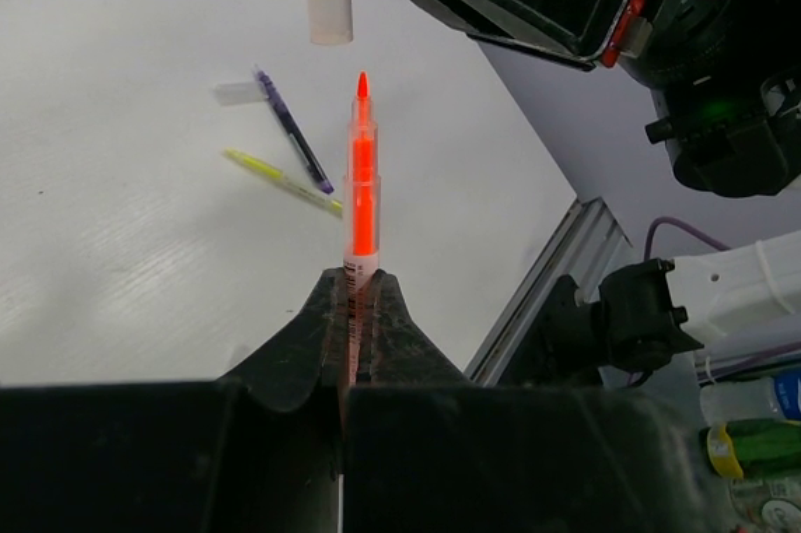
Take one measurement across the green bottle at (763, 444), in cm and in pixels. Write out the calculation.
True size: about 6.6 cm
Edge pixels: (762, 421), (765, 478)
Size in pixels = sqrt((765 - 762)^2 + (478 - 421)^2) = 57 px
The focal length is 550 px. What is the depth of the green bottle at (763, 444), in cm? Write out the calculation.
Depth = focal length * true size / size in pixels = 550 * 6.6 / 57 = 63.7 cm
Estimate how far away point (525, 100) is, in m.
0.779
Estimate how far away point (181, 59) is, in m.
0.406
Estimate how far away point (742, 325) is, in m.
0.433
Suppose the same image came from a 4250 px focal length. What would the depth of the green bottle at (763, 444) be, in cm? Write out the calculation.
Depth = focal length * true size / size in pixels = 4250 * 6.6 / 57 = 492.1 cm
